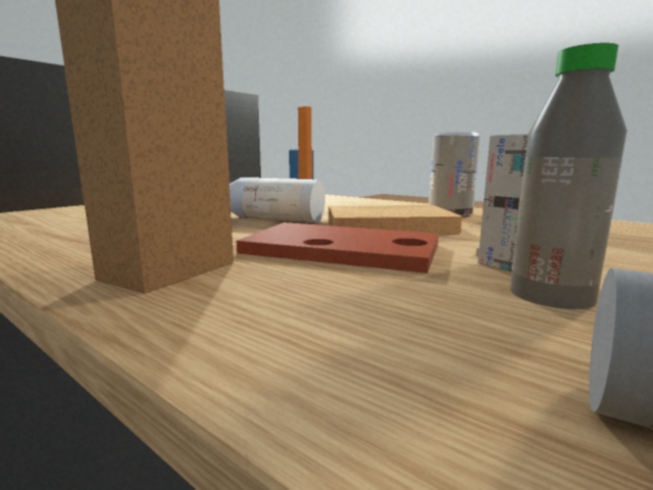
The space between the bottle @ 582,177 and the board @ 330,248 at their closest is 6.0cm.
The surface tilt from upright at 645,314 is 44°.
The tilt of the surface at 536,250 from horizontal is 90°.
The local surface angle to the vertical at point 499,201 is 0°.
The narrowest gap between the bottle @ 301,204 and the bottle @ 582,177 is 27.6cm.
